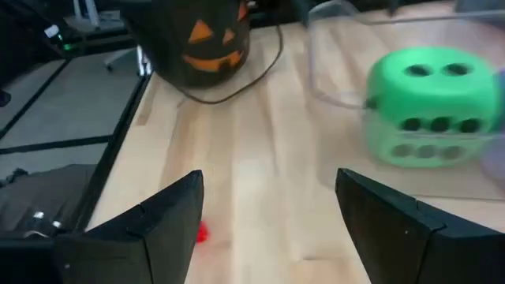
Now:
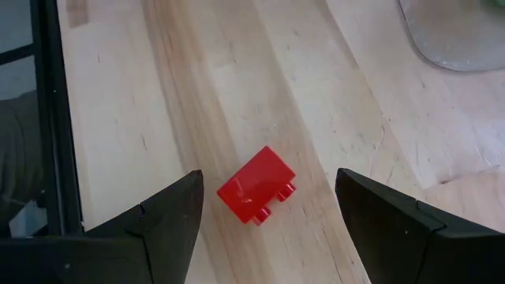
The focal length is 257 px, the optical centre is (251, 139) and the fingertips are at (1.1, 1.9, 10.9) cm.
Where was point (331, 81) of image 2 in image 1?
[259, 181]
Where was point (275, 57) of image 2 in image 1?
[232, 162]
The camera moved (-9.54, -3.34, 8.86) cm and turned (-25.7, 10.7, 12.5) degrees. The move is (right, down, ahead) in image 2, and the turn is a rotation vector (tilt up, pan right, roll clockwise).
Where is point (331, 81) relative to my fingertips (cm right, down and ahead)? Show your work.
Match in image 1: (259, 181)
Lens distortion: small
With the camera's turn undone = (259, 181) rotated by (25.7, -10.7, -12.5) degrees = (206, 66)
Shift in x = 206 - 331 = -125 px
Pixels from centre = 206 - 251 = -45 px
Depth = (focal length * move right - pixels from centre * move ahead) / shift = (257 * (-9.54) - (-45) * 8.86) / (-125) = (-2451.78 - (-398.7)) / (-125) = -2053.08 / (-125) = 16.4 cm
Right of the camera = (x - centre x) * depth / focal length = (331 - 251) * 16.4 / 257 = 5.1 cm
Down from the camera = (y - centre y) * depth / focal length = (81 - 139) * 16.4 / 257 = -3.7 cm
Offset = (right, down, depth) - fingertips = (5.1, -3.7, 16.4) - (1.1, 1.9, 10.9) = (4.0, -5.6, 5.5) cm
Between the fingers? no
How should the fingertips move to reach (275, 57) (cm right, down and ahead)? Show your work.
Match in image 1: (232, 162)
Lens distortion: small
With the camera's turn undone = (232, 162) rotated by (25.7, -10.7, -12.5) degrees = (172, 52)
Shift in x = 172 - 275 = -103 px
Pixels from centre = 172 - 251 = -79 px
Depth = (focal length * move right - pixels from centre * move ahead) / shift = (257 * (-9.54) - (-79) * 8.86) / (-103) = (-2451.78 - (-699.94)) / (-103) = -1751.84 / (-103) = 17.0 cm
Right of the camera = (x - centre x) * depth / focal length = (275 - 251) * 17.0 / 257 = 1.6 cm
Down from the camera = (y - centre y) * depth / focal length = (57 - 139) * 17.0 / 257 = -5.4 cm
Offset = (right, down, depth) - fingertips = (1.6, -5.4, 17.0) - (1.1, 1.9, 10.9) = (0.5, -7.3, 6.1) cm
Between the fingers? no
